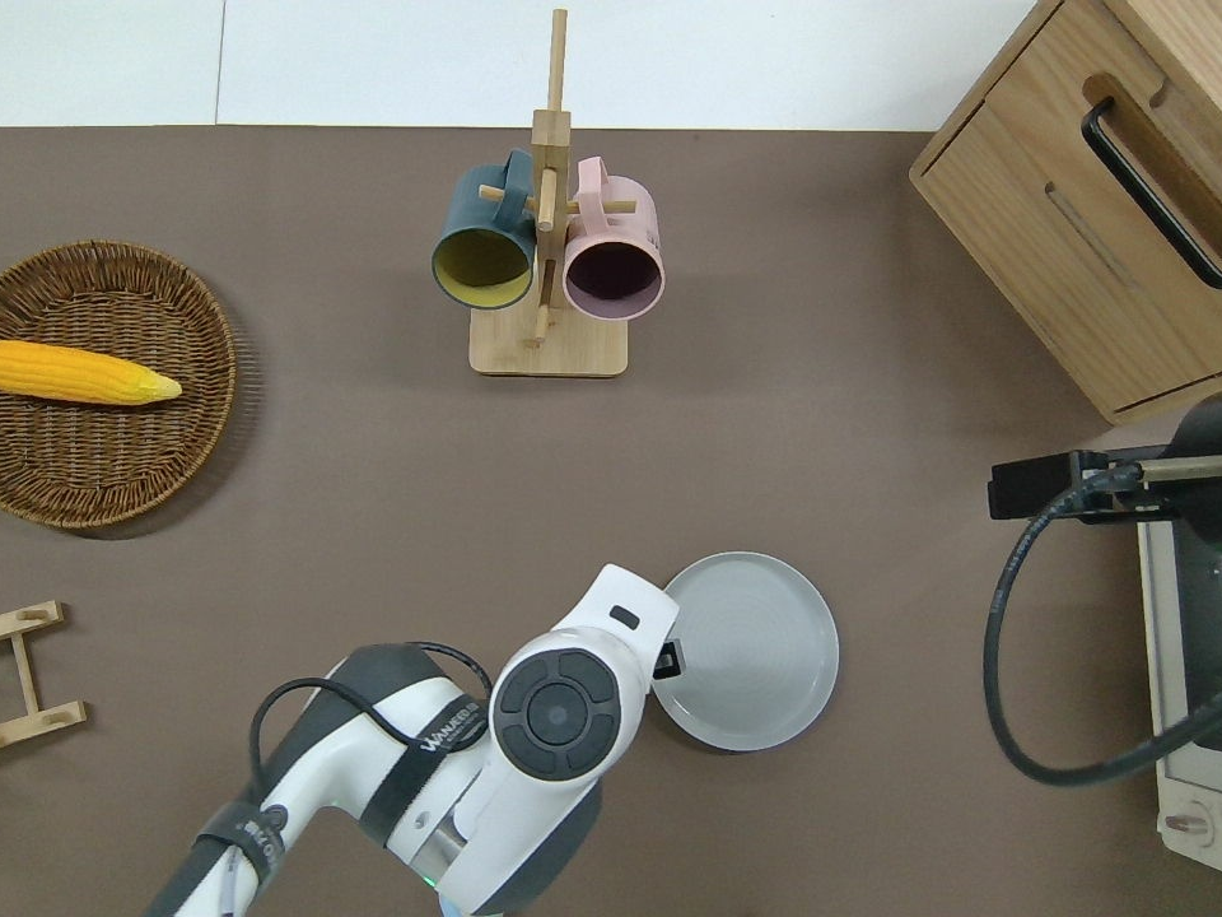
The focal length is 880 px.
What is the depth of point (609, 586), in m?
0.629
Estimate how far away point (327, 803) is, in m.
0.517
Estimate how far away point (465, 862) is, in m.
0.490
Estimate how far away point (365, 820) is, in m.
0.515
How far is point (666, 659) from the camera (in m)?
0.708
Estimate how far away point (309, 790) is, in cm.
47.9
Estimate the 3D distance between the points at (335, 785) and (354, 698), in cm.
4.8
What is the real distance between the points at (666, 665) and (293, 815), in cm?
32.7
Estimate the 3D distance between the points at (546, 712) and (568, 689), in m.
0.016
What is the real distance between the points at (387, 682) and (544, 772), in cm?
11.6
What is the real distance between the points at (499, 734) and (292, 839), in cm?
12.6
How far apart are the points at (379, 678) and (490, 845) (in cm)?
11.3
